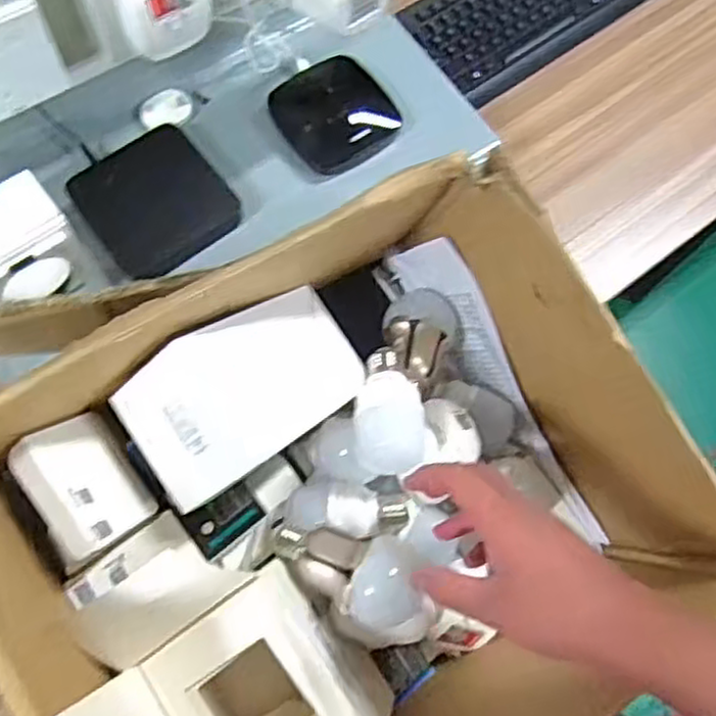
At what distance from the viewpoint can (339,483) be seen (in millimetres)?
565

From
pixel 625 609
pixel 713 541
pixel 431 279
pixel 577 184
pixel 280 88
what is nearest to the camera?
pixel 625 609

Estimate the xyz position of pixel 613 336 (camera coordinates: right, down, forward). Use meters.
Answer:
(0.156, -0.013, 0.456)

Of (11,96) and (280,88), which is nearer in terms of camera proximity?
(11,96)

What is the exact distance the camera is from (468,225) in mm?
526

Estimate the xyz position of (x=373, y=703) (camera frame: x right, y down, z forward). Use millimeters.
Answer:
(10, 233, 520)

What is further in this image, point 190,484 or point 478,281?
point 478,281

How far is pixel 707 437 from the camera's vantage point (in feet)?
4.93

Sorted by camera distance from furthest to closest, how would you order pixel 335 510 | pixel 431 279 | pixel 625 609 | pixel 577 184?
1. pixel 577 184
2. pixel 431 279
3. pixel 335 510
4. pixel 625 609

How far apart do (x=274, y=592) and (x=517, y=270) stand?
26.7 centimetres

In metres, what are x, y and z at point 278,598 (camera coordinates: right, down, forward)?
(-0.051, 0.154, 0.491)

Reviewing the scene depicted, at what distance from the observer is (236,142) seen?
0.69 metres

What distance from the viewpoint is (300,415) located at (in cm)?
54.8

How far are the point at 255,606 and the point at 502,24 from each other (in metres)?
0.66

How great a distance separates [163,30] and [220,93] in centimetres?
18.3

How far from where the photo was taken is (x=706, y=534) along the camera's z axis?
0.48m

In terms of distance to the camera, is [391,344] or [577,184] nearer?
[391,344]

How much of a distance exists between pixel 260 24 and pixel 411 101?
6.18 inches

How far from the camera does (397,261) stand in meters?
0.62

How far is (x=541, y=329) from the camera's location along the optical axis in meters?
0.52

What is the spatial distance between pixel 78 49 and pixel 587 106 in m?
0.53

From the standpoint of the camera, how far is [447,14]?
0.81 metres

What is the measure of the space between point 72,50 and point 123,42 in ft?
0.28
